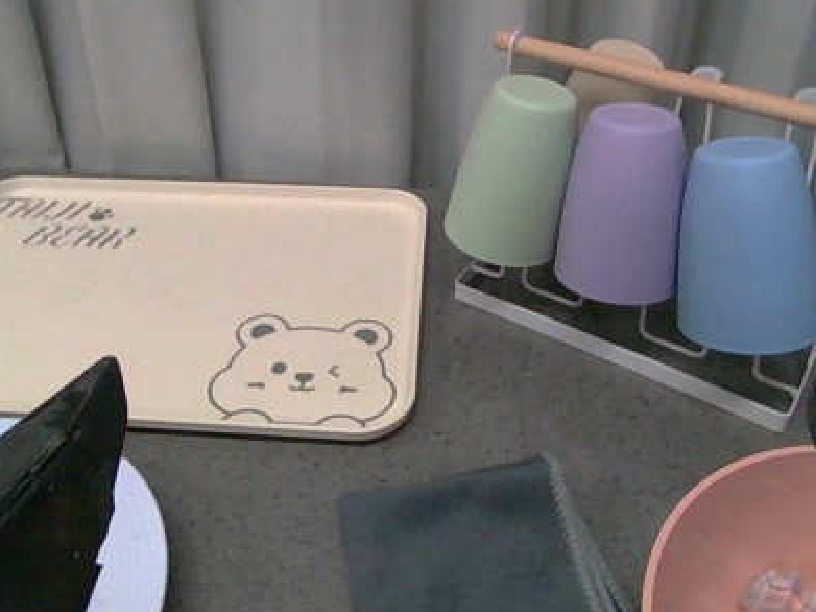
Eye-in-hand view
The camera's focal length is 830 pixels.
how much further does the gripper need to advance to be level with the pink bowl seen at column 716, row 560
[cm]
14.7 centimeters
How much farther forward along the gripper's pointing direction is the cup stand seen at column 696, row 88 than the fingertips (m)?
0.378 meters
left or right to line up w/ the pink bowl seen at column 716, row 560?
right
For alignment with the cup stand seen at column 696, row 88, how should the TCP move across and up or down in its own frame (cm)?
right by 17.5 centimeters and down by 12.3 centimeters
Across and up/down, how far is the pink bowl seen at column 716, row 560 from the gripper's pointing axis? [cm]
right by 13.2 centimeters and down by 23.8 centimeters
